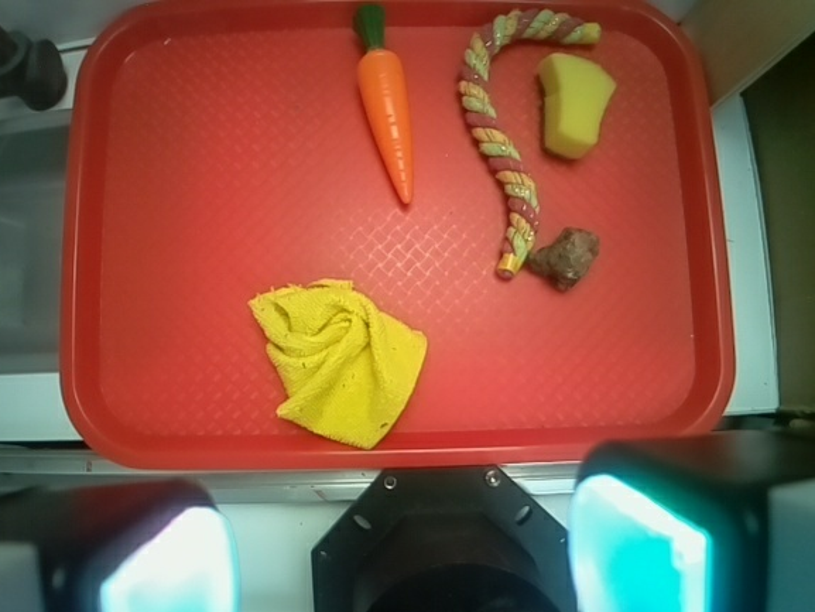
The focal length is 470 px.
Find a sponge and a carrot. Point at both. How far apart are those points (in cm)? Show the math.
Sponge: pixel (572, 106), depth ≈ 26.9 cm
Carrot: pixel (386, 103), depth ≈ 27.8 cm
Offset in the image plane ≈ 11.1 cm
Depth offset = 27.8 - 26.9 = 0.9 cm
Total distance = sqrt(offset in the image plane^2 + depth offset^2) = sqrt(11.1^2 + 0.9^2) = 11.1 cm
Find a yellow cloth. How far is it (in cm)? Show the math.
Position in the image: (339, 361)
Edges: (256, 321), (411, 395)
Span in pixels = sqrt((411 - 256)^2 + (395 - 321)^2) = 172 px
Real span ≈ 10.2 cm
Distance from the camera = focal length * real span / span in pixels = 470 * 10.2 / 172 = 27.9 cm
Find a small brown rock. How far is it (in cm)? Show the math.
Position in the image: (568, 255)
Edges: (547, 280), (580, 230)
Span in pixels = sqrt((580 - 547)^2 + (280 - 230)^2) = 60 px
Real span ≈ 3.5 cm
Distance from the camera = focal length * real span / span in pixels = 470 * 3.5 / 60 = 27.4 cm
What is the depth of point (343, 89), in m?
0.294
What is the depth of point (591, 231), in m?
0.295
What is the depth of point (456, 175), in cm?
29.3
